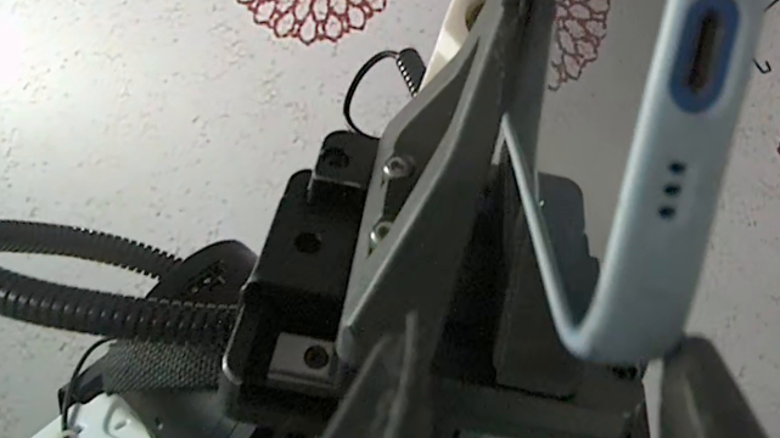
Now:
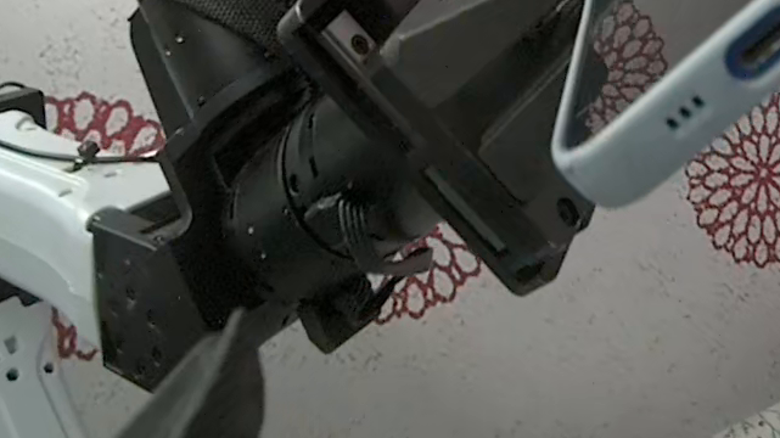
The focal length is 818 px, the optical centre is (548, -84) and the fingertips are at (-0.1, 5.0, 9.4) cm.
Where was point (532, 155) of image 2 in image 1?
[550, 350]
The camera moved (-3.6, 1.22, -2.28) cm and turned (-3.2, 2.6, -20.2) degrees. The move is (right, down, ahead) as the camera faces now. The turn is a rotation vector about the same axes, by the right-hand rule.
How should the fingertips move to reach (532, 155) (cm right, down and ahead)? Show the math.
Same point in image 1: (550, 350)
Lens distortion: small
Corrected for the turn = (550, 350) rotated by (3.2, -2.6, 20.2) degrees = (375, 264)
Shift in x = 375 - 532 = -157 px
Pixels from centre = 375 - 548 = -173 px
Depth = (focal length * move right - pixels from centre * move ahead) / shift = (818 * (-3.6) - (-173) * (-2.28)) / (-157) = (-2944.8 - 394.44) / (-157) = -3339.24 / (-157) = 21.3 cm
Right of the camera: about -0.4 cm
Down from the camera: about 5.8 cm
From the fingertips = (right, down, depth) - fingertips = (-0.4, 5.8, 21.3) - (-0.1, 5.0, 9.4) = (-0.3, 0.8, 11.9) cm
Between the fingers? no
